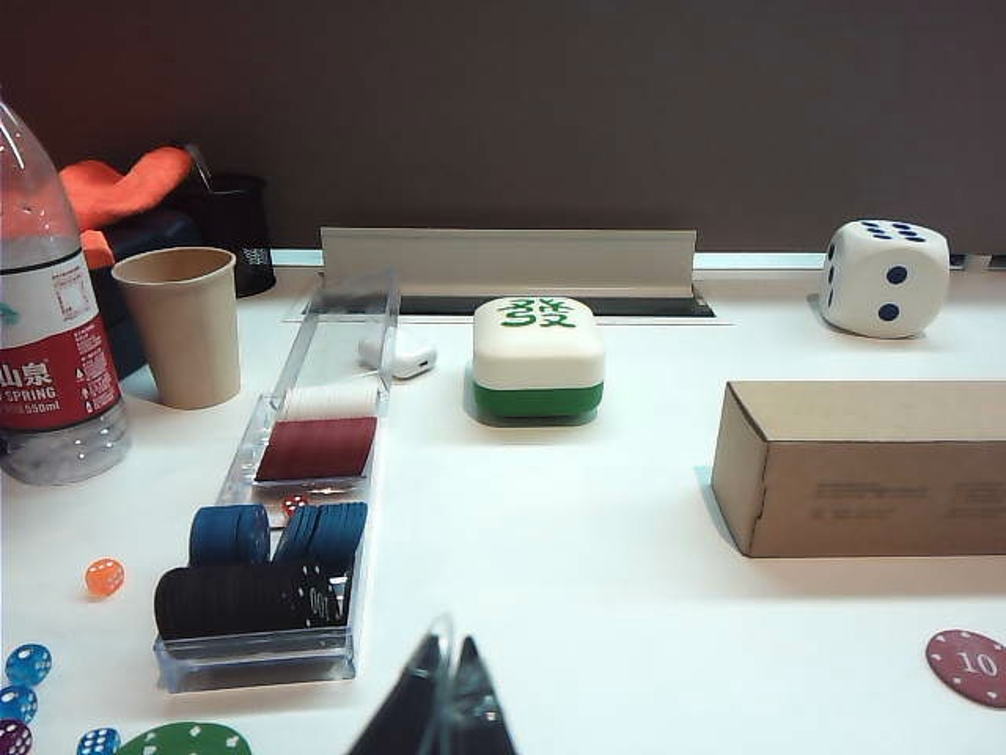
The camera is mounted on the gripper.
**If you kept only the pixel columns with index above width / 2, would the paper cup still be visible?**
No

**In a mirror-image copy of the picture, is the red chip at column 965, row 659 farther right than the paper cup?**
No

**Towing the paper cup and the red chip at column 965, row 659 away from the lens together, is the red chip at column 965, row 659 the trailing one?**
Yes

